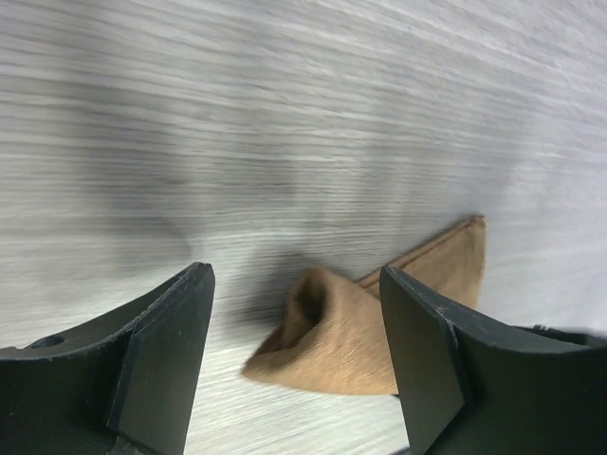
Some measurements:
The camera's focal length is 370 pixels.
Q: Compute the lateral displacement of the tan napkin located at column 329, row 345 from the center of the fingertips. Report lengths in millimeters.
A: right 15 millimeters
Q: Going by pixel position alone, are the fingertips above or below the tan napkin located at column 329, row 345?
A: above
